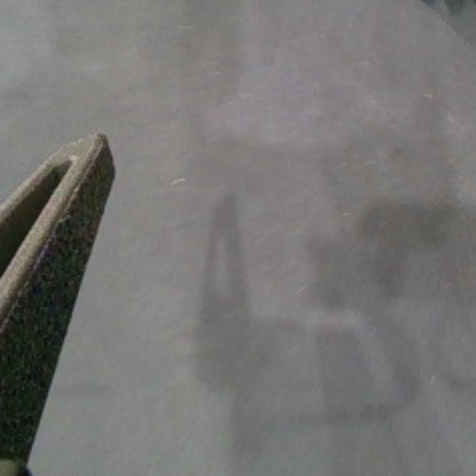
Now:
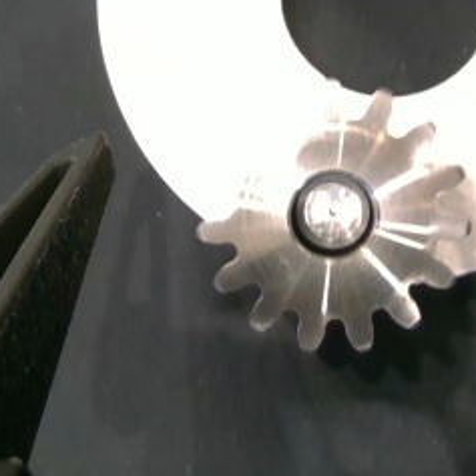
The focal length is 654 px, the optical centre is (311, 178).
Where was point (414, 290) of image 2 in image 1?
out of view
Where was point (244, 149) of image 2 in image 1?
out of view
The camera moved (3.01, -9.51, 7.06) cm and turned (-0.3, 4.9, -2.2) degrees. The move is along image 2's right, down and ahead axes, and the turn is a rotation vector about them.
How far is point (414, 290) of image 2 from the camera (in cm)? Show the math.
In image 1: out of view, so can't triangulate
Estimated depth ≈ 16.2 cm
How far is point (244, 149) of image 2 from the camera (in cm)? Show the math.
In image 1: out of view, so can't triangulate
Estimated depth ≈ 16.0 cm
